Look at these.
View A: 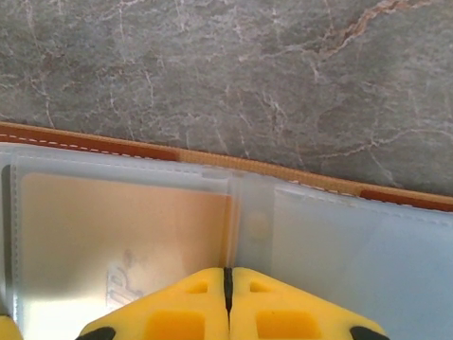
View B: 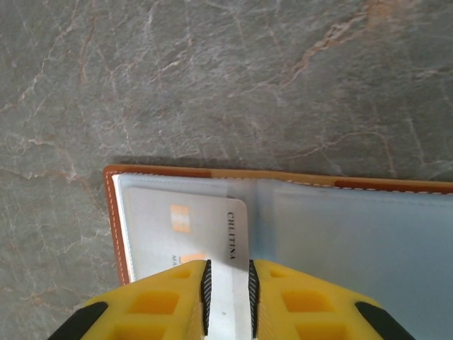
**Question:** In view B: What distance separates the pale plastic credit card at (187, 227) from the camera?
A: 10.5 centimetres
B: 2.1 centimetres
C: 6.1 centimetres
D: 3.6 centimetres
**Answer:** A

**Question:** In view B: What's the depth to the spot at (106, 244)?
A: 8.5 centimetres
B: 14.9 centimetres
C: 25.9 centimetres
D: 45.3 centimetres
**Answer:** B

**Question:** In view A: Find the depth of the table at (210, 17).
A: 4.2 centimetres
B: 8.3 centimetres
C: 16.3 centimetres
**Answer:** B

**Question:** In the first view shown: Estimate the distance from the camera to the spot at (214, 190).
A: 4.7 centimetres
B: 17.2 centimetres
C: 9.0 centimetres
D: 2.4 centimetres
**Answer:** C

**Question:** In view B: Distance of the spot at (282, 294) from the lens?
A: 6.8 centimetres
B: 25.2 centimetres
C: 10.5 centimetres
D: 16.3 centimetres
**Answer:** A

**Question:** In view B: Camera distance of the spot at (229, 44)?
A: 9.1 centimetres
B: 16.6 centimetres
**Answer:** A

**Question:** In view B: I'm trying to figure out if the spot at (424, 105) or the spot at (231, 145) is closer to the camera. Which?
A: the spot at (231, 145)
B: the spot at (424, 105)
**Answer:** B

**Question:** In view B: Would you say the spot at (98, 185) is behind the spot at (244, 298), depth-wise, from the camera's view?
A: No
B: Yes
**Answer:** B

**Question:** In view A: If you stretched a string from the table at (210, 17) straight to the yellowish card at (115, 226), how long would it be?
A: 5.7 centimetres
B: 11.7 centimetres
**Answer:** A

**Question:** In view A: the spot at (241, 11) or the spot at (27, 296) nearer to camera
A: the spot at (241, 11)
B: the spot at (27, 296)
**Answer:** A

